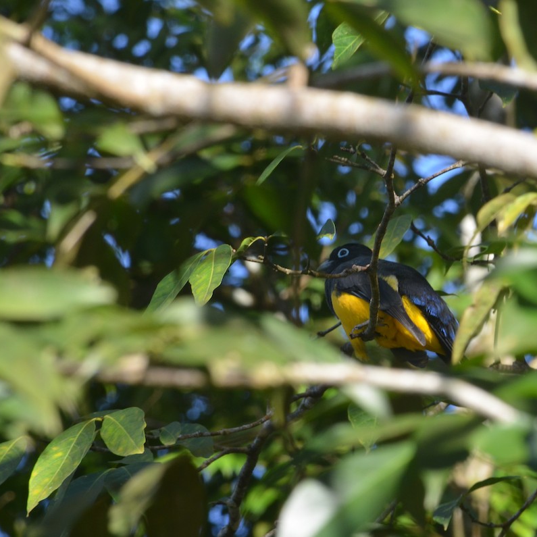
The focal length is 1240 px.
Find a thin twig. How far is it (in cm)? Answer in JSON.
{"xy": [376, 248], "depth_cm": 139.4}
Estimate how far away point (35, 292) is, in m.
0.90
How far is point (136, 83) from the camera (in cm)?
95.3
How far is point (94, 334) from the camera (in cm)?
90.4
